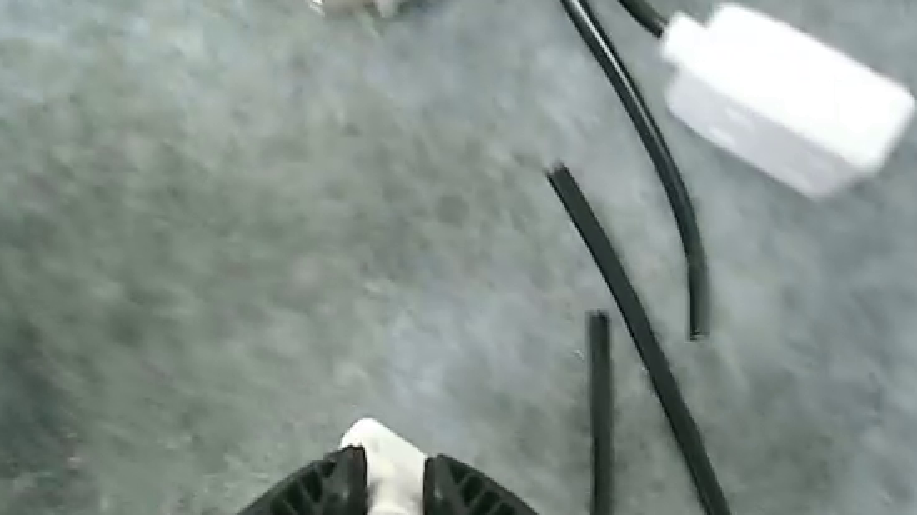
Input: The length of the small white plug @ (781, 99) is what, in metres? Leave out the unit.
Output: 0.057
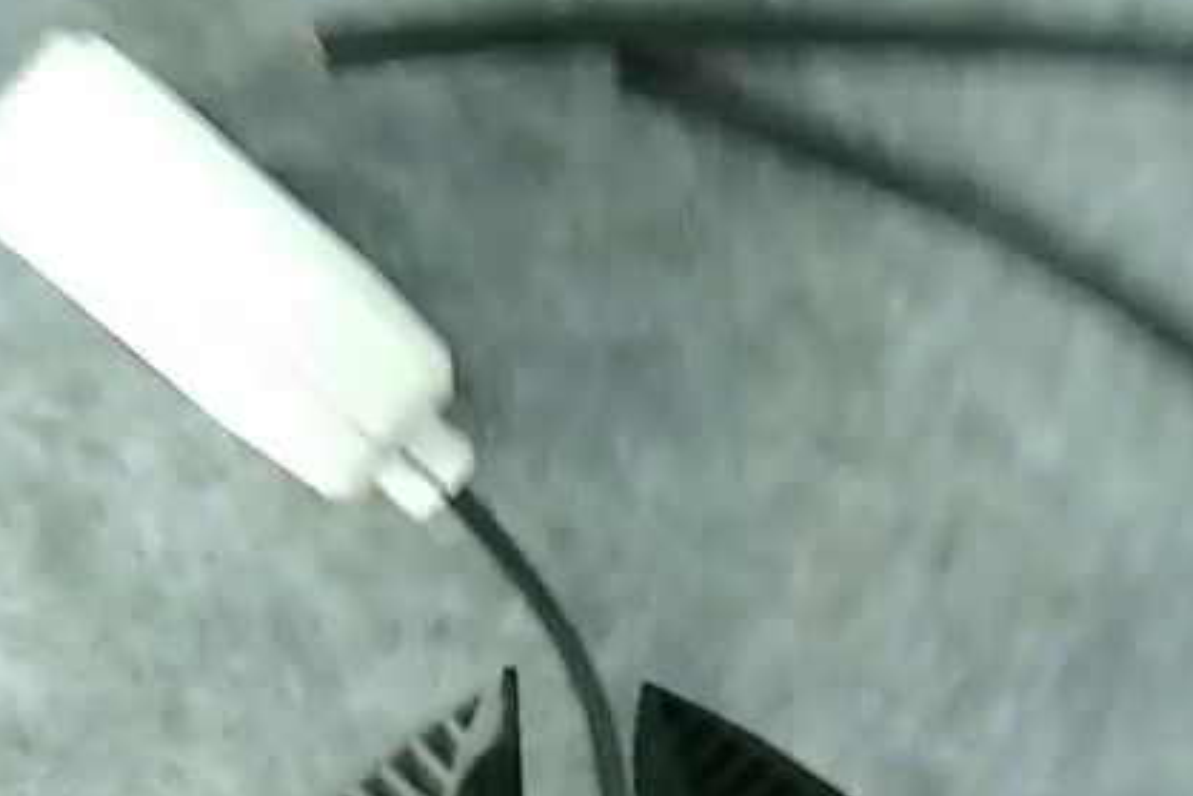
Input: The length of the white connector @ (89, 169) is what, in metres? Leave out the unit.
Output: 0.056
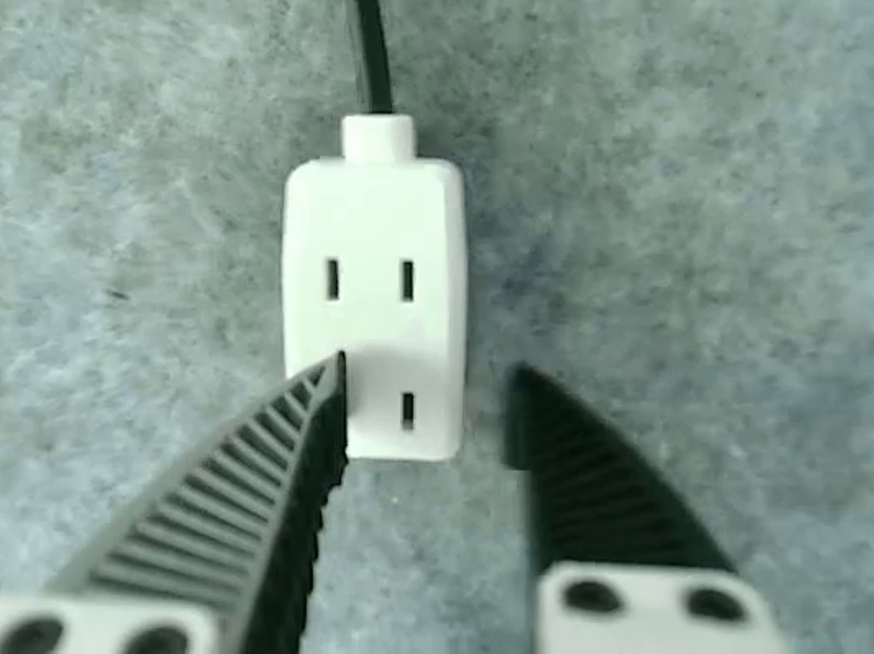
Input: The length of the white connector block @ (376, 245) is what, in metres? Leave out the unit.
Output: 0.050
